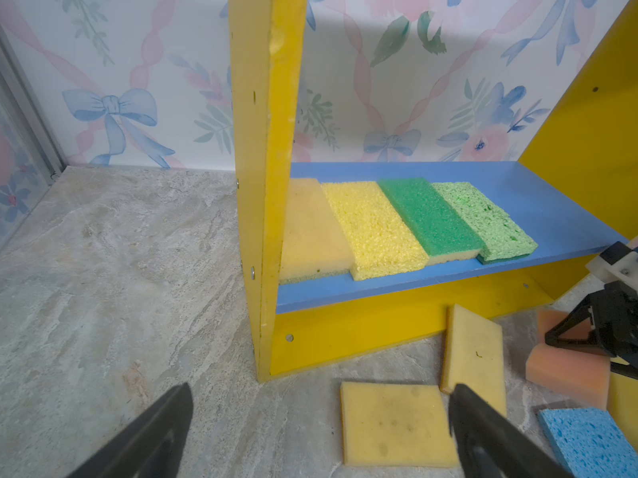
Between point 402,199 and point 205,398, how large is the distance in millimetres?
292

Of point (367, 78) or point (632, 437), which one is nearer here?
point (632, 437)

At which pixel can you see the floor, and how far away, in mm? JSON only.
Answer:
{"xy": [517, 344], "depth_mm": 393}

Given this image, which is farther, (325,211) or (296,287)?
(325,211)

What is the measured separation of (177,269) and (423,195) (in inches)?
13.48

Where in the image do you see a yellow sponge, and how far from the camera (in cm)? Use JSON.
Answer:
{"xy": [394, 422], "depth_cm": 27.3}

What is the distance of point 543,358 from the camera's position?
1.074ft

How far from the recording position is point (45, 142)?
0.484 metres

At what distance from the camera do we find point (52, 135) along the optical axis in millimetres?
493

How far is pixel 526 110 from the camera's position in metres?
0.665

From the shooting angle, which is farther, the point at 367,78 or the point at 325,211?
the point at 367,78

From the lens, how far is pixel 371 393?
0.954 feet

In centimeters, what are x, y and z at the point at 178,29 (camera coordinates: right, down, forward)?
(-22.8, -31.7, 44.1)

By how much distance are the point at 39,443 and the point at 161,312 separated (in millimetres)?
141

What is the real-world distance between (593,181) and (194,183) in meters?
0.659

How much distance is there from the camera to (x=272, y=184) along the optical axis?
0.439ft

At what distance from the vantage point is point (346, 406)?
0.276 m

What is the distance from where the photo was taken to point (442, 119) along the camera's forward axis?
0.637 metres

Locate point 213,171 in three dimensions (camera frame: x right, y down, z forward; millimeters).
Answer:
(-220, -131, 563)
